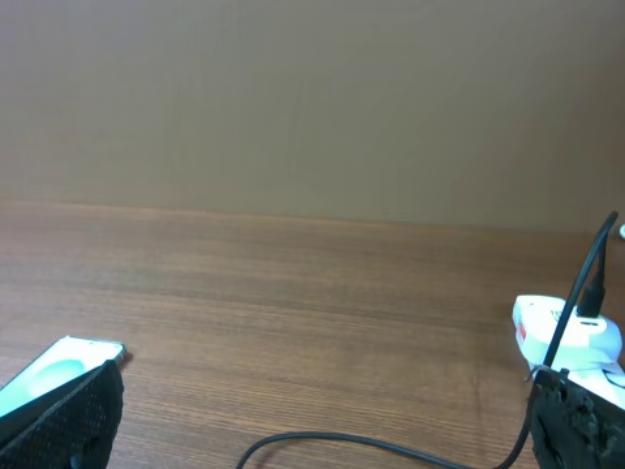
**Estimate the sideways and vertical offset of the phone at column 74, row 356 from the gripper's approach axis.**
21.7 cm left, 17.4 cm down

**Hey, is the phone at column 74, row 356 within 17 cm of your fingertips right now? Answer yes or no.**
no

